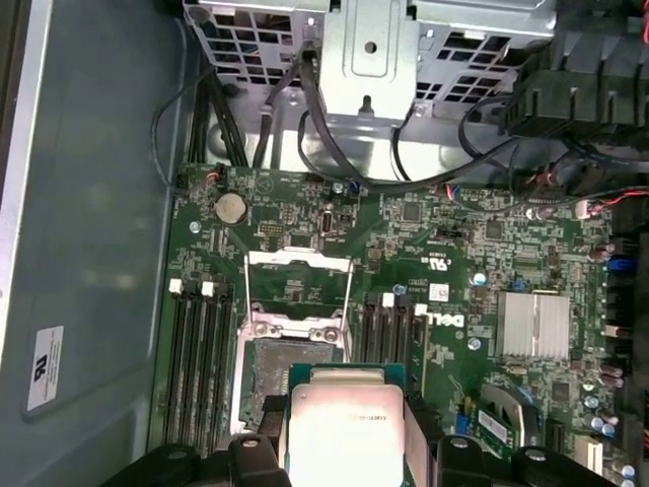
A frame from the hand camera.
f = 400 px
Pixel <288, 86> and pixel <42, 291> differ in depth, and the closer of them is pixel <42, 291>.
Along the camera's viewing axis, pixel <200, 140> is 29.1 cm out.
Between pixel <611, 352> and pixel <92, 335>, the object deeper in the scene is pixel <611, 352>.
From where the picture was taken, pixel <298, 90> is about 29.1 cm away.
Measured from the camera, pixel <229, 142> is 28.8 cm away.
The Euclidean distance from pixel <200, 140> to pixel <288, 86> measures 7.5 cm.
